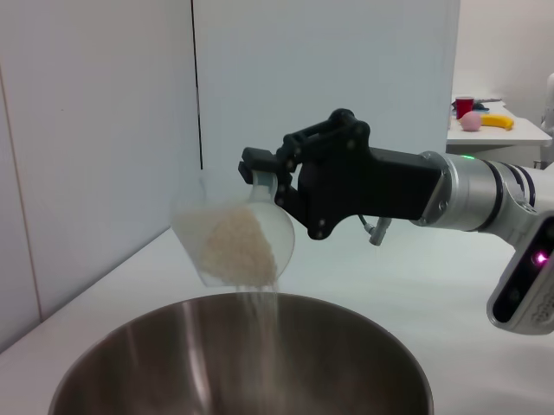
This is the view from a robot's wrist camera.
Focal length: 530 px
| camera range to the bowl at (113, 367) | 35.0 cm |
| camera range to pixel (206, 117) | 87.3 cm |
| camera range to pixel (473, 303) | 57.8 cm |
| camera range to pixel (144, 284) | 63.5 cm |
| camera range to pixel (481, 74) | 237.5 cm |
